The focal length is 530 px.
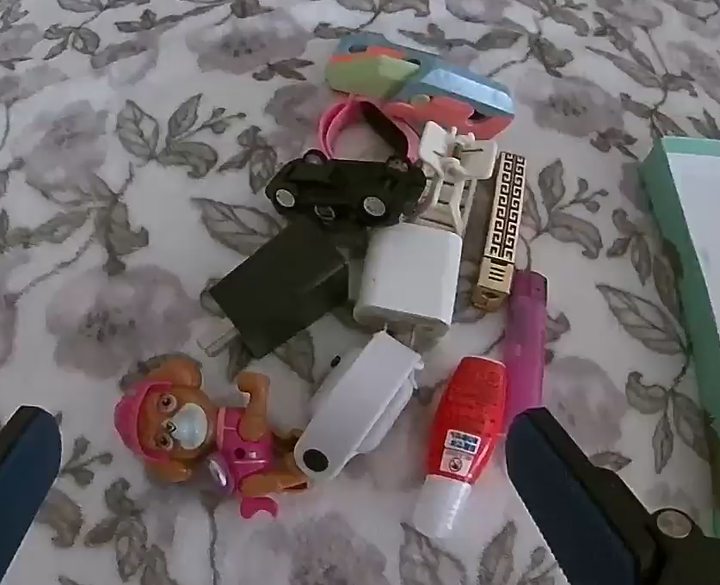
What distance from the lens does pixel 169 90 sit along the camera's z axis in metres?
0.29

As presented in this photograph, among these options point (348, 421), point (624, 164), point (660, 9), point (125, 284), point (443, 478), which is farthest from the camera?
point (660, 9)

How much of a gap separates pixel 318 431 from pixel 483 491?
8.5 cm

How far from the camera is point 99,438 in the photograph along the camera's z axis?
208mm

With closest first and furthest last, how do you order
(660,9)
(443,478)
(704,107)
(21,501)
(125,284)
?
(21,501) < (443,478) < (125,284) < (704,107) < (660,9)

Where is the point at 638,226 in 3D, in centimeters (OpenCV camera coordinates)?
(16.2, -3.5, 27.3)

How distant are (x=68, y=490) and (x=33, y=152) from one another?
0.20 m

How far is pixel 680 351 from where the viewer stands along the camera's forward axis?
0.24 meters

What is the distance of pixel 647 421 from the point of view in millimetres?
229

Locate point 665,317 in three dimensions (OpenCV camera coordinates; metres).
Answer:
(0.166, 0.015, 0.252)

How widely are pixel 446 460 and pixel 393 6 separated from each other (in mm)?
292

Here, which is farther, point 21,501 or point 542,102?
point 542,102

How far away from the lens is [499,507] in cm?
21.1

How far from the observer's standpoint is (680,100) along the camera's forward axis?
0.32 metres

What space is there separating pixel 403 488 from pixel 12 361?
0.19 metres

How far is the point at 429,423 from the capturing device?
224mm

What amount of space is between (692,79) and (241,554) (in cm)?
43.6

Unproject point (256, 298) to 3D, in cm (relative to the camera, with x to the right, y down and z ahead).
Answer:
(-4.0, 0.3, 20.1)

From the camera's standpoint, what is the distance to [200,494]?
20.4cm

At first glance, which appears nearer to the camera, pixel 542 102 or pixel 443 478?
pixel 443 478

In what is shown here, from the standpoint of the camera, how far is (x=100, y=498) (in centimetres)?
19.7

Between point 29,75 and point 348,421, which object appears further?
point 29,75

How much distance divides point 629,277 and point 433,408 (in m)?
0.13
